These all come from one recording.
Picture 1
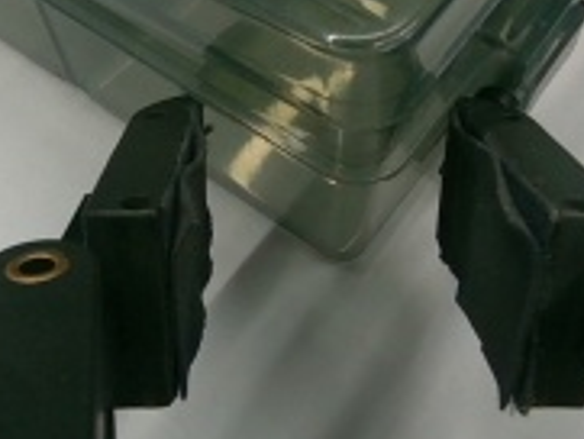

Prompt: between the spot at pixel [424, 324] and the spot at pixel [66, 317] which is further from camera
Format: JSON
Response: {"answer": "spot at pixel [424, 324]"}

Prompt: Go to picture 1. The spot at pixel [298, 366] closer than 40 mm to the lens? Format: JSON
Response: {"answer": false}

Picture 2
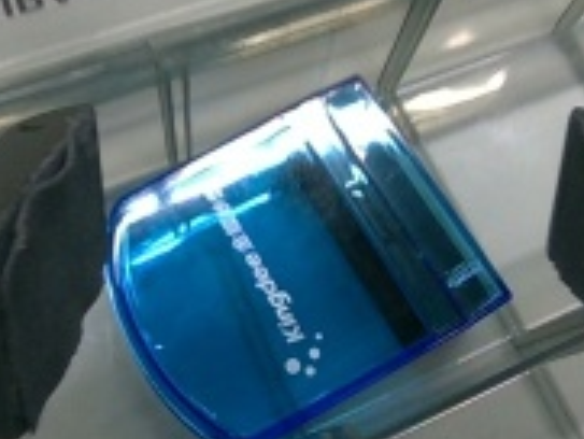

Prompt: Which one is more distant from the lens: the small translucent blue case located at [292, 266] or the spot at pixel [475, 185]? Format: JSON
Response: {"answer": "spot at pixel [475, 185]"}

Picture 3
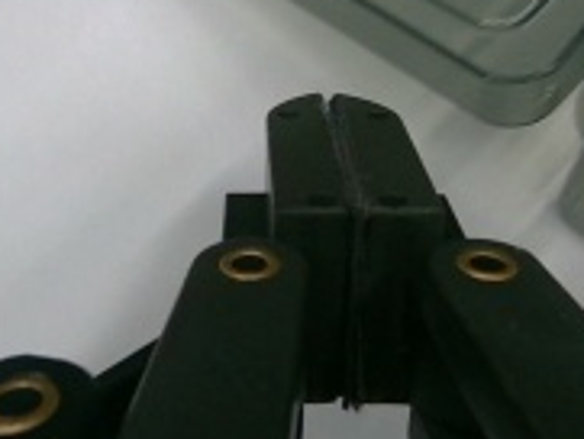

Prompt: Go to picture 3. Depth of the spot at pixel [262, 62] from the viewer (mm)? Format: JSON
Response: {"answer_mm": 138}

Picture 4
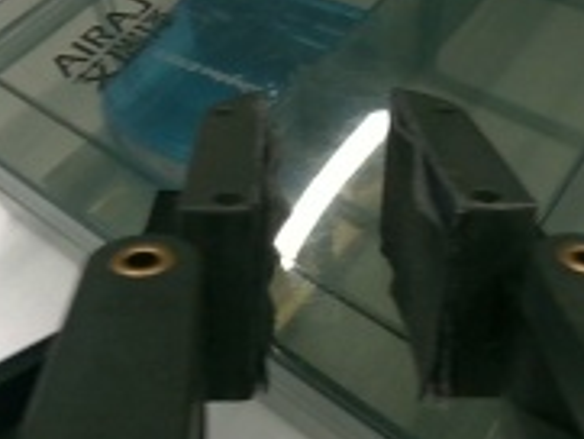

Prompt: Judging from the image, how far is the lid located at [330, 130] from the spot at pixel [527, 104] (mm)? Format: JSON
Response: {"answer_mm": 54}

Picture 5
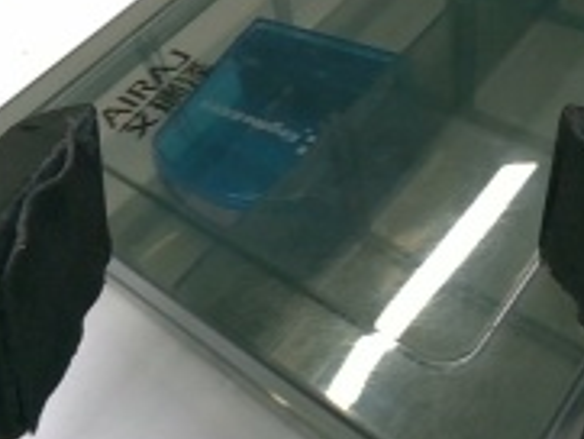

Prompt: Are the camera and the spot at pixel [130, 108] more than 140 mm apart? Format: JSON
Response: {"answer": true}

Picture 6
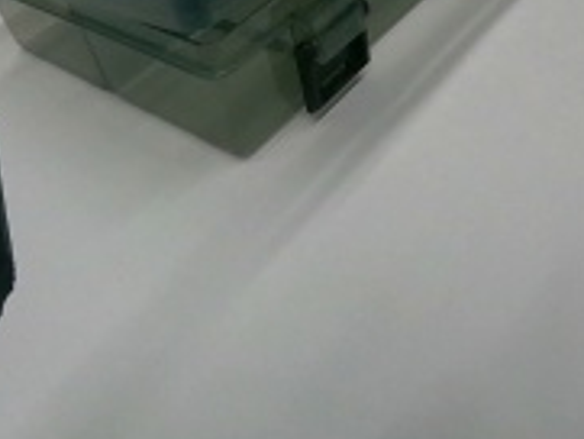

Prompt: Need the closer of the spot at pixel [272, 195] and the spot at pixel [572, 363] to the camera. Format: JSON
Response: {"answer": "spot at pixel [572, 363]"}

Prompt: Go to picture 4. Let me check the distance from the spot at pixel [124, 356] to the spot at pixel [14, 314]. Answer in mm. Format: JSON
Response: {"answer_mm": 108}

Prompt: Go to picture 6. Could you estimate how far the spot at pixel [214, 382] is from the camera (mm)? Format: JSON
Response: {"answer_mm": 157}

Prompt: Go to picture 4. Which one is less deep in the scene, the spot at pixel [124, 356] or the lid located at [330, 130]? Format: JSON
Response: {"answer": "spot at pixel [124, 356]"}

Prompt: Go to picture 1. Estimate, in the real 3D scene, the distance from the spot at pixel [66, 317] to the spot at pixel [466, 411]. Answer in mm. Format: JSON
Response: {"answer_mm": 66}

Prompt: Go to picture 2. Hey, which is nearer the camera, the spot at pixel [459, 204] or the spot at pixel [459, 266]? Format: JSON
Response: {"answer": "spot at pixel [459, 266]"}

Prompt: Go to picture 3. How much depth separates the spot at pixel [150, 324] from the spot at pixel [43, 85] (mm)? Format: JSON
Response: {"answer_mm": 20}

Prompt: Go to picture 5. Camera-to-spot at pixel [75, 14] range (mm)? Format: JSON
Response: {"answer_mm": 263}

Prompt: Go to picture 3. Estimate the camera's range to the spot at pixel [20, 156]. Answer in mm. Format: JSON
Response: {"answer_mm": 136}

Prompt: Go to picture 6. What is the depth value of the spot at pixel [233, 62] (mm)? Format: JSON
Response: {"answer_mm": 178}

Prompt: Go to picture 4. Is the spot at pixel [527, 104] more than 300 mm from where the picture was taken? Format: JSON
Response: {"answer": false}

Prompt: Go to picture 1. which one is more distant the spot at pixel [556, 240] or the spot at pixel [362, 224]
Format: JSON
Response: {"answer": "spot at pixel [362, 224]"}

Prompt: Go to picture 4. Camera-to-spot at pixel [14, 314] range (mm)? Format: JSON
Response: {"answer_mm": 159}

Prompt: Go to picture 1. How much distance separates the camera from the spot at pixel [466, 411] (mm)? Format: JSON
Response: {"answer_mm": 106}

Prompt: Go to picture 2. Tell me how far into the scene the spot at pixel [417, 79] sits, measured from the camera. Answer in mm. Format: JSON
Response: {"answer_mm": 159}

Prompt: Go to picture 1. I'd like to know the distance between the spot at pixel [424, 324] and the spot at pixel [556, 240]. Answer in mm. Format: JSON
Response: {"answer_mm": 45}

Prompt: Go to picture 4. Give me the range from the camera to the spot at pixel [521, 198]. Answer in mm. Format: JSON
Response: {"answer_mm": 80}

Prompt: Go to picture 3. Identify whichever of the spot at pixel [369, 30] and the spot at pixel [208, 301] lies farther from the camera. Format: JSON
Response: {"answer": "spot at pixel [369, 30]"}

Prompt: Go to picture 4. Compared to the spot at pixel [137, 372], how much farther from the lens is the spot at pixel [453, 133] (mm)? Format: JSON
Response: {"answer_mm": 33}

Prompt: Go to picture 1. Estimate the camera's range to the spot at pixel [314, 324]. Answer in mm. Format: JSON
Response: {"answer_mm": 113}

